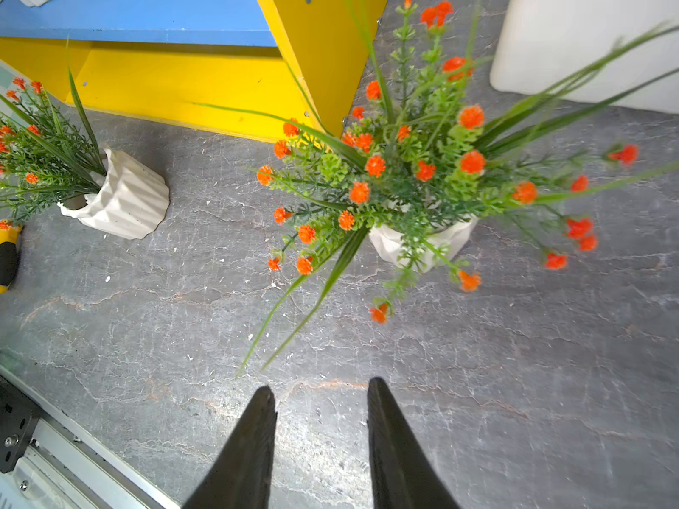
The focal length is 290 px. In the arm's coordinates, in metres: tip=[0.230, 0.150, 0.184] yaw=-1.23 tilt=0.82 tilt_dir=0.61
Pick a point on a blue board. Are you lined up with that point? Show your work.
Blue board: at (178, 22)
Where the gripper would land if it went straight down: (371, 371)
Error right in the image ≈ -0.124 m
Error up in the image ≈ 0.250 m
Image right, in the arm's axes = (cos(yaw), sin(yaw)) = (cos(-1.23), sin(-1.23)) = (0.334, -0.942)
Image up, in the arm's axes = (-sin(yaw), cos(yaw)) = (0.942, 0.334)
Move = error right × image right + error up × image up = -0.124 × (0.334, -0.942) + 0.250 × (0.942, 0.334) = (0.194, 0.200) m
New position = tip + move = (0.230, 0.150) + (0.194, 0.200) = (0.424, 0.350) m
Length of the move = √(0.194² + 0.200²) = 0.279 m
Lined up (within 0.02 m)? 0.279 ≥ 0.02, so no
